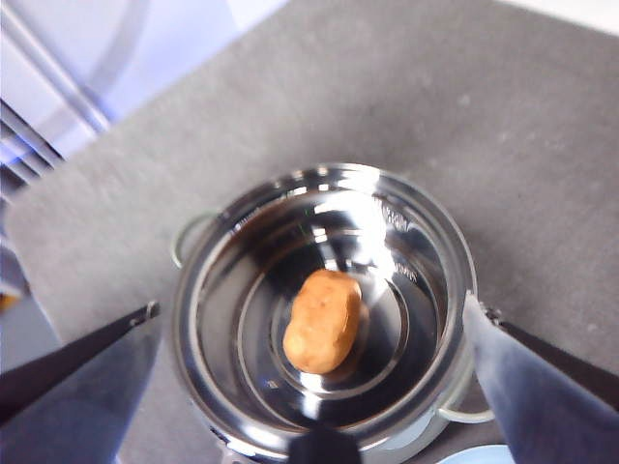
**The gripper should point straight at the potato. How far must it move in each in-plane direction?**
right by 0.006 metres, then down by 0.124 metres

**the depth at the potato?**
0.354 metres

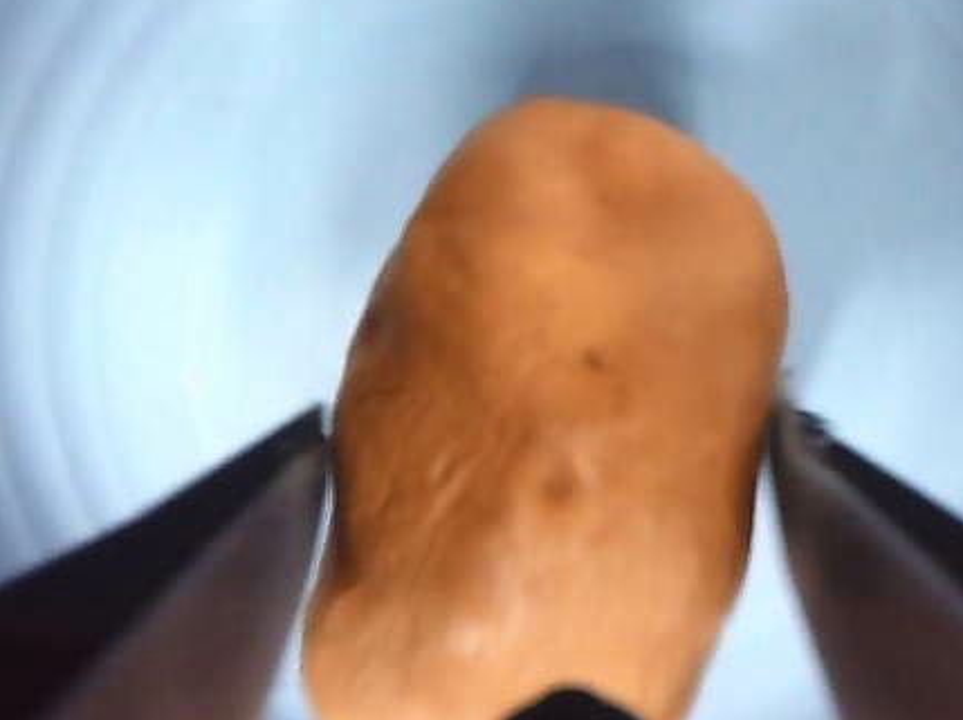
**The gripper should point straight at the light-blue plate near (108, 146). How far must it move in each in-plane direction?**
left by 0.067 metres, then up by 0.029 metres

**the depth at the light-blue plate near (108, 146)?**
0.153 metres

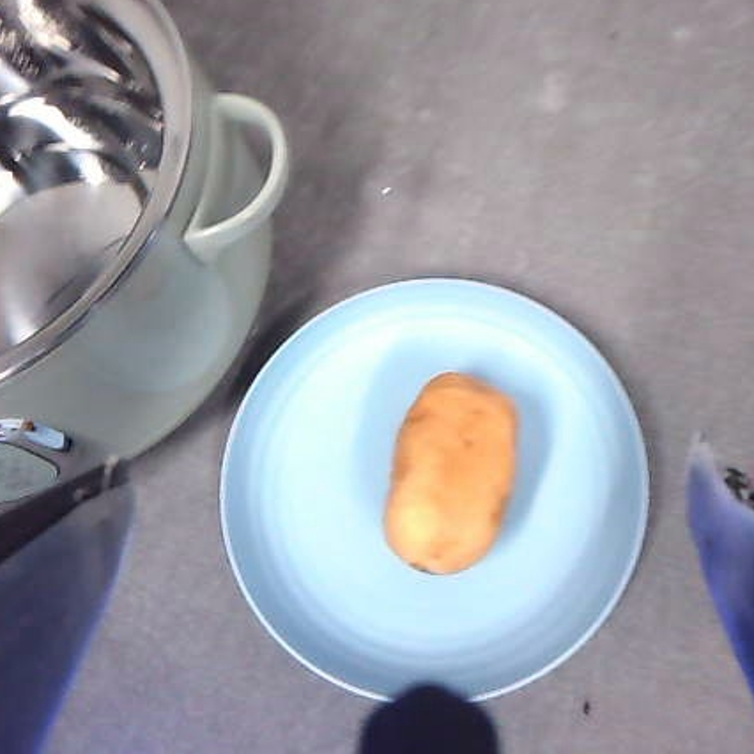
**The gripper should point straight at the plate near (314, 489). How far must it move in each in-plane direction?**
left by 0.050 metres, then down by 0.146 metres

**the depth at the plate?**
0.396 metres

